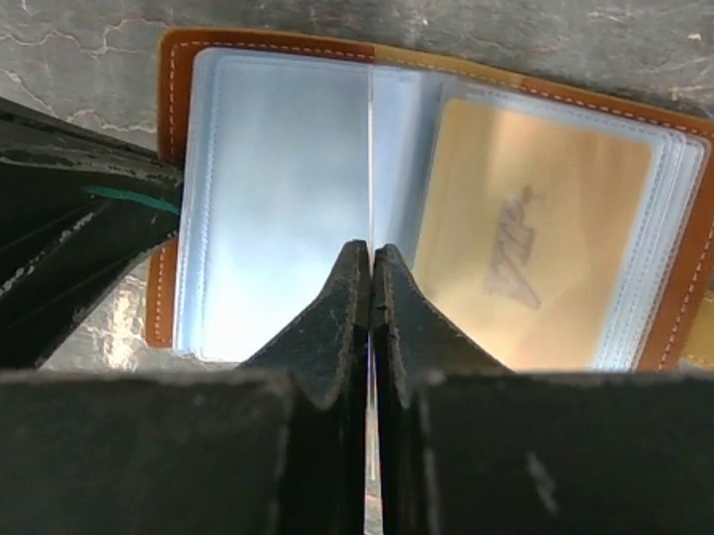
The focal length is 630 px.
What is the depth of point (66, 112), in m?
0.217
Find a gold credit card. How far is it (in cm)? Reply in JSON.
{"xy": [533, 199], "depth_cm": 16.9}
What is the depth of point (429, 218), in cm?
17.8
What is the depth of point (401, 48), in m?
0.178
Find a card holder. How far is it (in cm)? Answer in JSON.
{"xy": [700, 159], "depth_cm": 15.5}
